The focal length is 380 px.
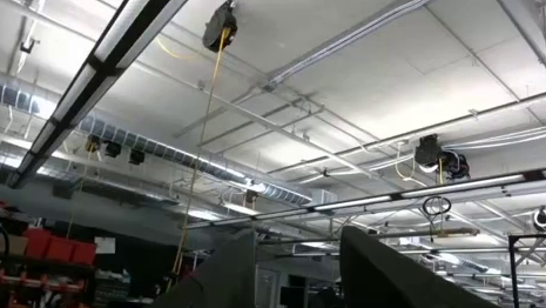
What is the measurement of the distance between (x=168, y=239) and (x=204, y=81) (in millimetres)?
2708

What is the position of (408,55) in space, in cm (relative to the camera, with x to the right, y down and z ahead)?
(92.3, -66.9, 268.6)

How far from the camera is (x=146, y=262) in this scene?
4.753 meters

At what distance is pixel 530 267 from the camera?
4.591 m

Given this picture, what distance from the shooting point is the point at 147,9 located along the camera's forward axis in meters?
1.691

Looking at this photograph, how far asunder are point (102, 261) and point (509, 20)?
4.640 meters

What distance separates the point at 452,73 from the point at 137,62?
7.810 ft

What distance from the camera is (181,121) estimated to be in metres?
3.829

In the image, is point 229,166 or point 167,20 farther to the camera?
point 229,166

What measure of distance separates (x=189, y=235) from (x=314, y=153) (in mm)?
2269

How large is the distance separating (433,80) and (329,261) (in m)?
3.431

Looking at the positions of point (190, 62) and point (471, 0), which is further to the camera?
point (190, 62)

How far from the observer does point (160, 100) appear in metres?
3.522

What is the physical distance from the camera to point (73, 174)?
4.609 meters

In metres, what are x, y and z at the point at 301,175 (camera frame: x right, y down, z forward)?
(0.340, 0.272, 4.690)

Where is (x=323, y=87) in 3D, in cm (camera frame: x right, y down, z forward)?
(40.1, -52.8, 311.2)

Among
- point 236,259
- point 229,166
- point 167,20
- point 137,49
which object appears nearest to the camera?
point 236,259

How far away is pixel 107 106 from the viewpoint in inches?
145.80

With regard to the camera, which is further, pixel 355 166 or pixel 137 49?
pixel 355 166

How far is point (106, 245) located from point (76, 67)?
243.1cm

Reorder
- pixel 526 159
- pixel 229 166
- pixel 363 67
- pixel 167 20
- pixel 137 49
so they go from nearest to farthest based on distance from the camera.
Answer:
pixel 167 20 < pixel 137 49 < pixel 363 67 < pixel 526 159 < pixel 229 166

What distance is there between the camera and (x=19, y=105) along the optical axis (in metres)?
3.271

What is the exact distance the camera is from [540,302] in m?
4.889
